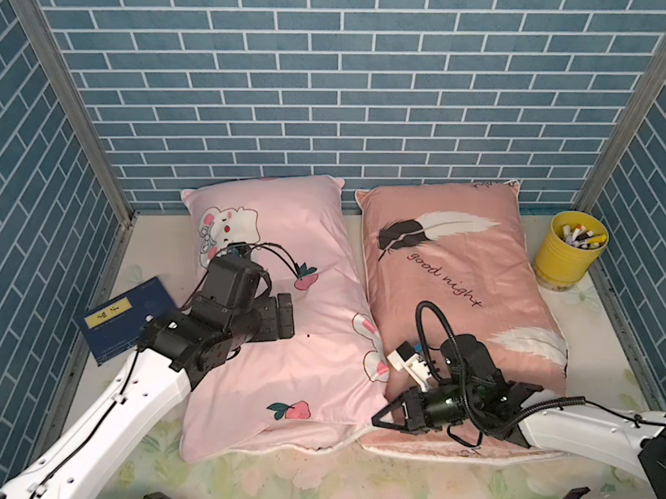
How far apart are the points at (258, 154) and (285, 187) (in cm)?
9.8
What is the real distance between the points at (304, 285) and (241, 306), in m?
0.361
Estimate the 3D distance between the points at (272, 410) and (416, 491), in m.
0.284
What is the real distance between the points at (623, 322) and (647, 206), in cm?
26.8
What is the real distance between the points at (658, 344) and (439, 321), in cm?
60.1
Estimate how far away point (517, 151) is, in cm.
112.8
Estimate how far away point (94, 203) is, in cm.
113.6
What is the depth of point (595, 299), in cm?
107.9
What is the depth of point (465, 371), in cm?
68.5
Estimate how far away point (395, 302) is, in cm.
97.2
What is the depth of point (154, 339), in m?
0.520
